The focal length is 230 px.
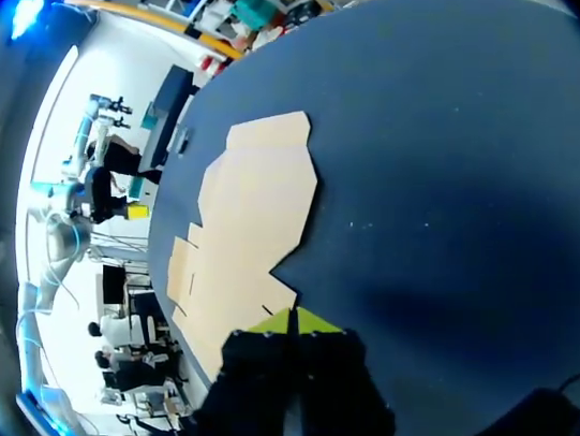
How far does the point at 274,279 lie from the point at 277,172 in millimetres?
118

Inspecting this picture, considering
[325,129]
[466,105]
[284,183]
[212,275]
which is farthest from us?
[212,275]

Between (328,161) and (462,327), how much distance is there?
17.7cm

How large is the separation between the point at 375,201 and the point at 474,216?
0.253 ft

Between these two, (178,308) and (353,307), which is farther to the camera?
(178,308)

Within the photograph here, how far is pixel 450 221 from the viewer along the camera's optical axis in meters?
0.121

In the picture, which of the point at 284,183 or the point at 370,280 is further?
the point at 284,183

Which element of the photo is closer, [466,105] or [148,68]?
[466,105]

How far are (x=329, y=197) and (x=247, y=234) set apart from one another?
0.120 m

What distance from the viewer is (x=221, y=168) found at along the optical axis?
14.11 inches

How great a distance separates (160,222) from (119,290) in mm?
1570

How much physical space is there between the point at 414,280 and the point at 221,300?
0.812 ft

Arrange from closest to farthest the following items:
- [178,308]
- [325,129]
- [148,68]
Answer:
[325,129], [178,308], [148,68]

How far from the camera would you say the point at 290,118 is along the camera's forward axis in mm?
247

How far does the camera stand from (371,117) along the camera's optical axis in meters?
0.180

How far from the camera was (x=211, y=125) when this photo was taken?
1.517 ft

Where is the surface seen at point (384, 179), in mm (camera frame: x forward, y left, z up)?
(162, -73, 30)

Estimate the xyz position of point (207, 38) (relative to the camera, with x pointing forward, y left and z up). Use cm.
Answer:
(67.3, 34.7, 76.0)

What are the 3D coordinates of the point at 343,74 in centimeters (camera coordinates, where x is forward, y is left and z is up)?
(21.2, -6.0, 16.3)

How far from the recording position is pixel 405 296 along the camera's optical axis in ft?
0.434

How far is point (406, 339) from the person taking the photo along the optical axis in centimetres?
12.3

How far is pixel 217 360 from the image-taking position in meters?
0.271

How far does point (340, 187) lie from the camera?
7.49 inches
